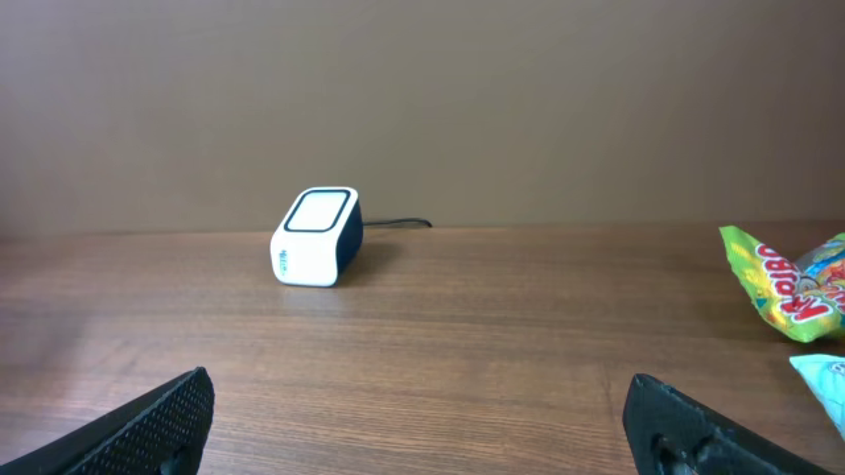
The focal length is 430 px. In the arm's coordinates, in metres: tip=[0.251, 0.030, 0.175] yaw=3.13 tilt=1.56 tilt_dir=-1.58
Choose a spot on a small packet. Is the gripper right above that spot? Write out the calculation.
Small packet: at (796, 292)
Going straight down, the gripper lands: below the picture
Offset right in the picture ≈ 0.300 m
Offset up in the picture ≈ 0.234 m
Picture right, in the arm's axes = (cos(yaw), sin(yaw)) = (cos(3.13), sin(3.13)) = (-1.000, 0.012)
Picture up, in the arm's axes = (-sin(yaw), cos(yaw)) = (-0.012, -1.000)
Move = offset right * picture right + offset up * picture up = 0.300 * (-1.000, 0.012) + 0.234 * (-0.012, -1.000) = (-0.303, -0.230) m
Target = tip + move = (0.251, 0.030) + (-0.303, -0.230) = (-0.052, -0.200) m
Distance to move = sqrt((-0.303)^2 + (-0.230)^2) = 0.380 m
Lined up (within 0.02 m)? 0.380 >= 0.02, so no
